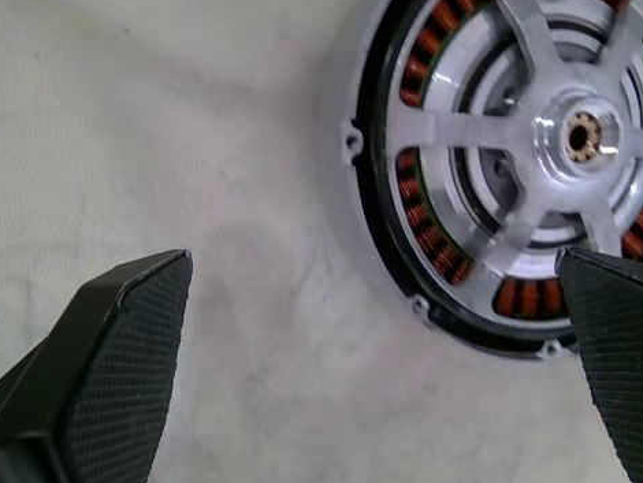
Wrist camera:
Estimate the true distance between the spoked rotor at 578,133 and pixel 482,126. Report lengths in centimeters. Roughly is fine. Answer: approx. 3 cm
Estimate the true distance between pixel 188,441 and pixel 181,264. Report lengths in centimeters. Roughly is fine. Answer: approx. 6 cm
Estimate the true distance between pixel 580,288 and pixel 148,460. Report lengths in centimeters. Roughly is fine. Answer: approx. 8 cm
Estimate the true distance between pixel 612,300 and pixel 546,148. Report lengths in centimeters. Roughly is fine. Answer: approx. 6 cm
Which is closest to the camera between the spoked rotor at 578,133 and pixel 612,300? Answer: pixel 612,300
